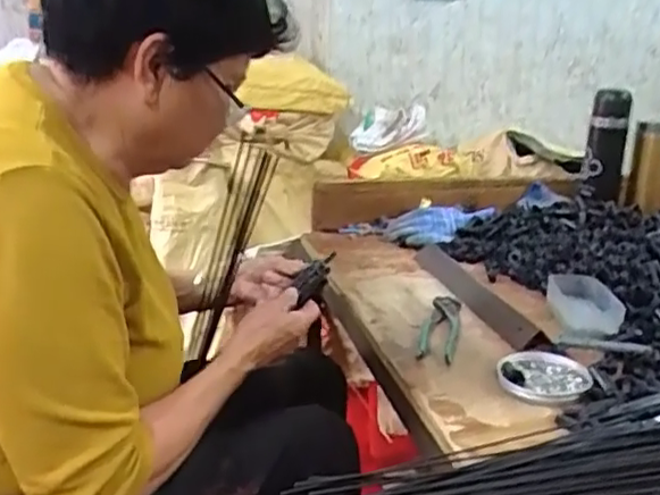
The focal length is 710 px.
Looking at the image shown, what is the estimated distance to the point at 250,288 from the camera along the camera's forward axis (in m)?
0.940

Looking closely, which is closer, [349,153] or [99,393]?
[99,393]

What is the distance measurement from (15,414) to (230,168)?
153.5 cm

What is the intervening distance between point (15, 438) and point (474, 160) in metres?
1.930

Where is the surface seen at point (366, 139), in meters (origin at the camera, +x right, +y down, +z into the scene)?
(0.117, -0.350, 2.312)

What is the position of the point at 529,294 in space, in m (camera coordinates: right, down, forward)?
(0.263, 0.062, 0.950)

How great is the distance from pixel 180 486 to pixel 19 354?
0.857 ft

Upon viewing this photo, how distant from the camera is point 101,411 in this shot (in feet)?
1.960

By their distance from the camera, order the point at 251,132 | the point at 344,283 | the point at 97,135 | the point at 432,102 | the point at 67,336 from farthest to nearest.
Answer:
the point at 432,102, the point at 251,132, the point at 344,283, the point at 97,135, the point at 67,336

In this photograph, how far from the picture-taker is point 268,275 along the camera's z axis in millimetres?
900

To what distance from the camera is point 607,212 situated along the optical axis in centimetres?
106.6

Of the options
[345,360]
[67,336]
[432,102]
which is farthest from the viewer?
[432,102]

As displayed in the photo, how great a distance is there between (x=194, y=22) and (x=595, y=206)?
71.0 cm

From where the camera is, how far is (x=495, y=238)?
1104mm

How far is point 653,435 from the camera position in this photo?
58.5cm

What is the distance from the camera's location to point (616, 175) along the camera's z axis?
121.0cm

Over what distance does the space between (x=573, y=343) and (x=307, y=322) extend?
29.7 centimetres

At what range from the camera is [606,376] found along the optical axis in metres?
0.724

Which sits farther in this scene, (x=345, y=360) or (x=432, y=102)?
(x=432, y=102)

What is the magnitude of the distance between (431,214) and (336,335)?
0.847ft

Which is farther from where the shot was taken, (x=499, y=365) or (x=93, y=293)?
(x=499, y=365)

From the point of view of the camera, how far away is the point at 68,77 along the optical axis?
0.654 m

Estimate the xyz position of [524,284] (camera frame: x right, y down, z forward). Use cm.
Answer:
(26.0, 5.0, 96.7)
